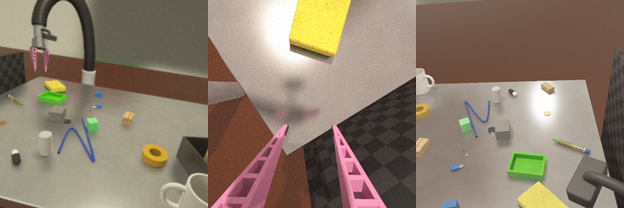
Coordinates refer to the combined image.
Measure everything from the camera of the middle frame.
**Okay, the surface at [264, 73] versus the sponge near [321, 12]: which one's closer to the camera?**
The sponge near [321, 12] is in front.

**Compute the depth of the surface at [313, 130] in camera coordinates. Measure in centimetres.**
It's roughly 22.0 cm from the lens.

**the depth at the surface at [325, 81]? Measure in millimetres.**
Maybe 211 mm.

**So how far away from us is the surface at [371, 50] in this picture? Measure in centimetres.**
21.3 cm.

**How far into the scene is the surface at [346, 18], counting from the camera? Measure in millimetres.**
Somewhere near 200 mm.

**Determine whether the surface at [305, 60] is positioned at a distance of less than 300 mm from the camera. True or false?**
true

